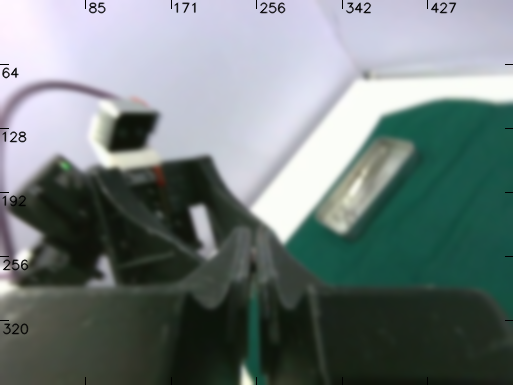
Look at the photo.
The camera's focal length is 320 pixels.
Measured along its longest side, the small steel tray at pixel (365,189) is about 8 inches.
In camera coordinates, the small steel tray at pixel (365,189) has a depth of 23 inches.
